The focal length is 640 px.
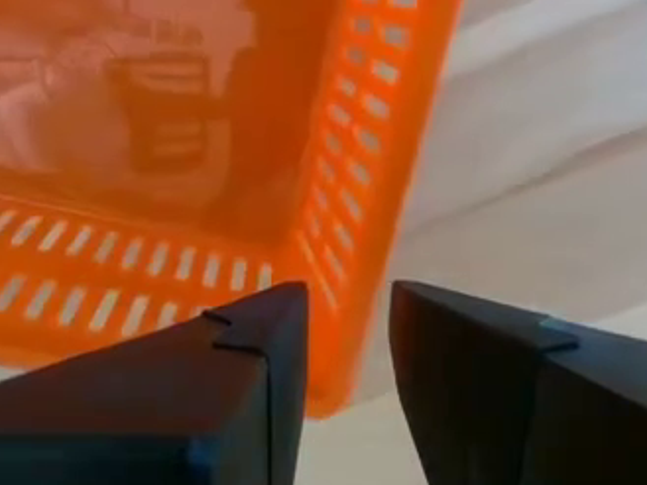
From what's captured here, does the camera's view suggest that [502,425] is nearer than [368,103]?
Yes

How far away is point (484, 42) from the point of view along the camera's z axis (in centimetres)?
16.7

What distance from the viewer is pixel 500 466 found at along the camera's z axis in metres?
0.072

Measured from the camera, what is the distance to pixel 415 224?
7.17 inches

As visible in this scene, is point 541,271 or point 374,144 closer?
point 374,144

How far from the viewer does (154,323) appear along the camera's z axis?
14.1 centimetres

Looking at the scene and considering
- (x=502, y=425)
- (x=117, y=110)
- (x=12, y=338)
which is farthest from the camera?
(x=117, y=110)

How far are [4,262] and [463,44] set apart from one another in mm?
126

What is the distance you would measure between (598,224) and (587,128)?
0.095 ft

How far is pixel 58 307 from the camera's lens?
136 mm

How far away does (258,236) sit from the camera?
17.7cm

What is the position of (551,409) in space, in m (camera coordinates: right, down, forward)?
(0.022, 0.016, 0.062)

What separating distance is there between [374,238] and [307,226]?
0.146 ft

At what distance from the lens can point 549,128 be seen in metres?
0.177

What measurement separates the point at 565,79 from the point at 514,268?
5.5cm

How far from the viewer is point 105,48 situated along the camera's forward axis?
0.518 ft

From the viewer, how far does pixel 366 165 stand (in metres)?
0.136

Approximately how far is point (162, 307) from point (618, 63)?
135 mm

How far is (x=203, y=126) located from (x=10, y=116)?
0.050 meters

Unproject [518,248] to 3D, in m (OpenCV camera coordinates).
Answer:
(0.056, 0.001, 0.188)

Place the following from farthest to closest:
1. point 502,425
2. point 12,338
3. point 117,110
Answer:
1. point 117,110
2. point 12,338
3. point 502,425

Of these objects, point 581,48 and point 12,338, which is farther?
point 581,48

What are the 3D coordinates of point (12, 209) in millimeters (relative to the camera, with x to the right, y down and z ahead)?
(-83, -9, 164)
